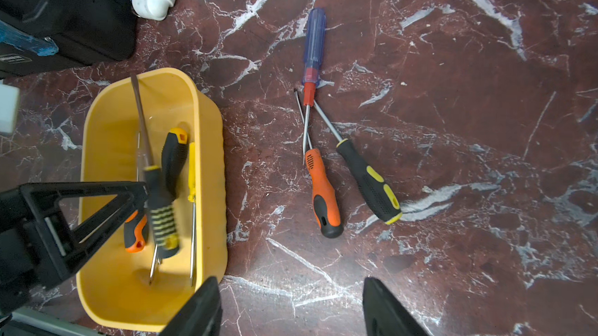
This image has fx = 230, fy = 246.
> How far across, left or right, is the blue-handled screwdriver at pixel (315, 44) from the jaws?
Right 2.5 cm
> Up or down from the gripper's aim in the wrist cam: how far to the blue-handled screwdriver at pixel (315, 44)?
Up 7.8 cm
> How far am I from the black-and-yellow screwdriver at pixel (369, 183), measured at the fingertips?
14.3 cm
> Going 50 cm along the direction the fingers point: short of the blue-handled screwdriver at pixel (315, 44) still? Answer yes or no.
No
> How far from the tips of my gripper is the orange-handled screwdriver at pixel (325, 198)?
13.4 cm
> Gripper pointing at the yellow tray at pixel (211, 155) with under 5 cm of offset from its axis? Answer yes or no.
No
